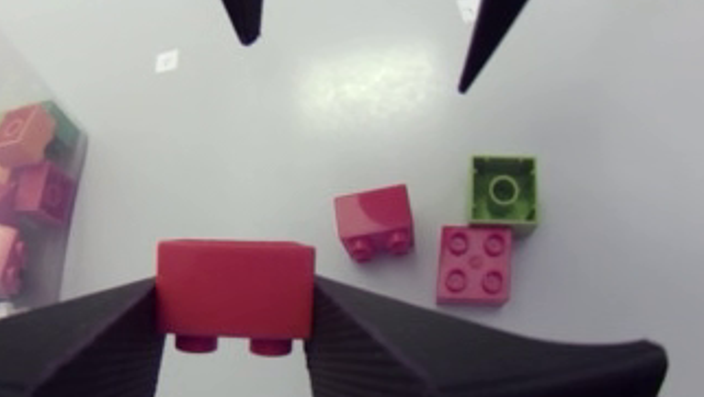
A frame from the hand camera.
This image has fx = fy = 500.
How much farther from the viewer is the spot at (x=42, y=64) than the red duplo brick at (x=235, y=286) (cm)? 22.0 centimetres
Is the separation between the spot at (x=332, y=139) and the camera under 50 centimetres? True or false? True
The spot at (x=485, y=275) is less than 8 centimetres from camera, true? True or false? False
the spot at (x=213, y=172) or the spot at (x=110, y=316) nearer to camera The spot at (x=110, y=316)
How far off is the spot at (x=659, y=165) from whoever took this picture (cm)? 22.7 centimetres
Depth reading at the spot at (x=534, y=64) (cm)? 25.8 centimetres
